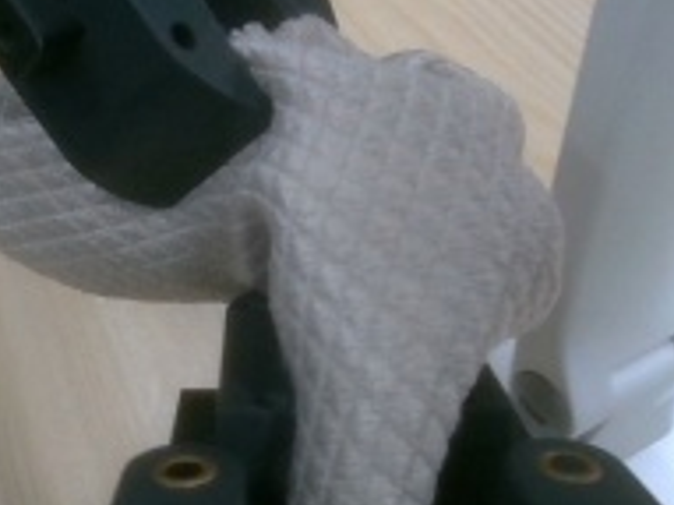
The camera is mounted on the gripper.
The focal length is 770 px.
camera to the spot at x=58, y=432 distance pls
Approx. 160 millimetres

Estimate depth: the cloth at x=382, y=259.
Approx. 76 millimetres

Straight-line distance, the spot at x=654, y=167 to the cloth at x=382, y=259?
Approx. 56 millimetres

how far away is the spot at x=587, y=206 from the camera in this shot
Approx. 117 millimetres

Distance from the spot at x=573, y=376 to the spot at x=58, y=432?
Approx. 105 millimetres

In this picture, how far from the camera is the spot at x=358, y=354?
Approx. 74 millimetres

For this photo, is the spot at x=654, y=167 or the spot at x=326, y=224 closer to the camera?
The spot at x=326, y=224

